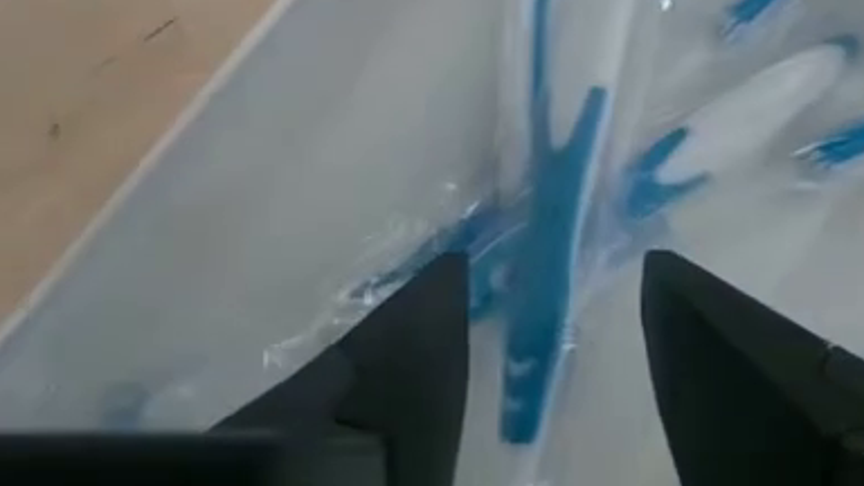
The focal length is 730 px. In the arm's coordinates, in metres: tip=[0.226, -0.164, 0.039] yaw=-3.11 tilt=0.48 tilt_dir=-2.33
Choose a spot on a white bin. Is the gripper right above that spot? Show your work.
White bin: at (228, 217)
Spot straight below the gripper: (491, 240)
Gap right in the picture ~ -0.049 m
Gap up in the picture ~ 0.005 m
Picture right, in the arm's axes = (cos(yaw), sin(yaw)) = (cos(-3.11), sin(-3.11)) = (-1.000, -0.032)
Picture up, in the arm's axes = (-sin(yaw), cos(yaw)) = (0.032, -1.000)
Move = gap right * picture right + gap up * picture up = -0.049 * (-1.000, -0.032) + 0.005 * (0.032, -1.000) = (0.049, -0.003) m
Target = tip + move = (0.226, -0.164) + (0.049, -0.003) = (0.275, -0.167) m
Distance to move = sqrt(0.049**2 + (-0.003)**2) = 0.049 m
Lined up (within 0.02 m)? 0.049 >= 0.02, so no
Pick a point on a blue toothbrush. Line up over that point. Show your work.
Blue toothbrush: at (547, 160)
Spot straight below the gripper: (491, 240)
Gap right in the picture ~ 0.012 m
Gap up in the picture ~ 0.016 m
Picture right, in the arm's axes = (cos(yaw), sin(yaw)) = (cos(-3.11), sin(-3.11)) = (-1.000, -0.032)
Picture up, in the arm's axes = (-sin(yaw), cos(yaw)) = (0.032, -1.000)
Move = gap right * picture right + gap up * picture up = 0.012 * (-1.000, -0.032) + 0.016 * (0.032, -1.000) = (-0.011, -0.016) m
Target = tip + move = (0.226, -0.164) + (-0.011, -0.016) = (0.215, -0.180) m
Distance to move = sqrt((-0.011)**2 + (-0.016)**2) = 0.019 m
Lined up already (within 0.02 m)? 0.019 < 0.02, so yes
